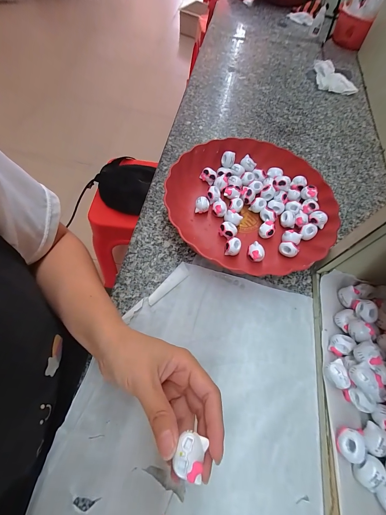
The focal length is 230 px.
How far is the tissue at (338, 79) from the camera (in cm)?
58.7
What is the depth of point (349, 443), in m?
0.20
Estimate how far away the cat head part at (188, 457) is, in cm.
15.2
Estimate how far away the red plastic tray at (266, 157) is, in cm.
34.6
